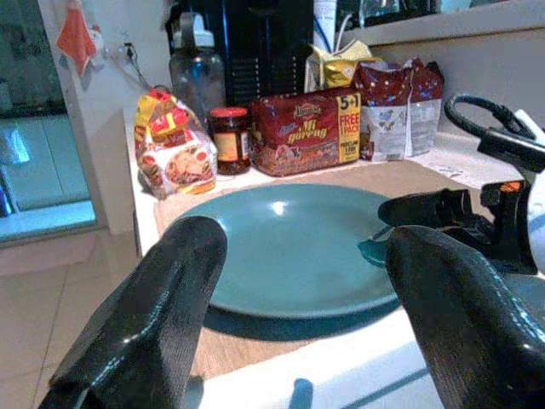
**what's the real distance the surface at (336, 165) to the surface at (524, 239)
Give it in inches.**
The Euclidean distance from the surface at (336, 165) to the surface at (524, 239) measures 15.2 in.

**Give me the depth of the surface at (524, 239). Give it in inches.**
From the viewpoint of this photo, the surface at (524, 239) is 8.2 in away.

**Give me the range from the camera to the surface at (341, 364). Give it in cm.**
The distance between the lens and the surface at (341, 364) is 20.6 cm.

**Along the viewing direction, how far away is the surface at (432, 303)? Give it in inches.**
The z-distance from the camera to the surface at (432, 303) is 3.1 in.

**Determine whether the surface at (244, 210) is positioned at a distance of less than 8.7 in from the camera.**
no

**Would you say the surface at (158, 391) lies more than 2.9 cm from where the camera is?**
yes

